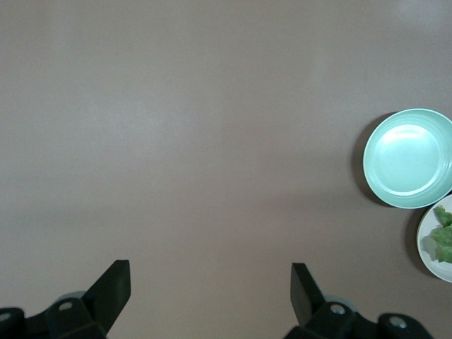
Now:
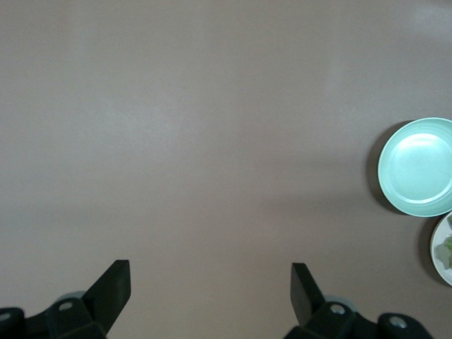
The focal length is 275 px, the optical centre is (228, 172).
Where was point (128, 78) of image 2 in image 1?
[111, 73]
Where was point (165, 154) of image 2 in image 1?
[149, 149]
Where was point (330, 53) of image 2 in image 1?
[314, 45]
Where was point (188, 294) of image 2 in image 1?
[175, 290]
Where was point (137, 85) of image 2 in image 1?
[119, 80]
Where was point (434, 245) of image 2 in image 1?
[420, 237]
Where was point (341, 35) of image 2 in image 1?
[324, 27]
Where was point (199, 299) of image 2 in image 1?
[187, 295]
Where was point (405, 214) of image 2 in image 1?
[392, 206]
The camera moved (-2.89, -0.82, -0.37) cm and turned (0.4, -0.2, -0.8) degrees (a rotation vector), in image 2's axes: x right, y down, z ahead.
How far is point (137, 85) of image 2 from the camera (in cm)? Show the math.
In image 1: (119, 80)
Lens distortion: small
With the camera's turn undone = (119, 80) rotated by (-0.4, 0.2, 0.8) degrees = (122, 81)
Parallax in x = 122 - 137 = -15 px
Pixels from centre = 122 - 228 = -106 px
Depth = (focal length * move right - pixels from centre * move ahead) / parallax = (275 * (-2.89) - (-106) * (-0.37)) / (-15) = (-794.75 - 39.22) / (-15) = -833.97 / (-15) = 55.6 cm
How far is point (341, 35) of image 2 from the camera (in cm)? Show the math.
In image 1: (324, 27)
Lens distortion: small
With the camera's turn undone = (324, 27) rotated by (-0.4, 0.2, 0.8) degrees = (327, 31)
Parallax in x = 327 - 341 = -14 px
Pixels from centre = 327 - 228 = 99 px
Depth = (focal length * move right - pixels from centre * move ahead) / parallax = (275 * (-2.89) - 99 * (-0.37)) / (-14) = (-794.75 - (-36.63)) / (-14) = -758.12 / (-14) = 54.2 cm
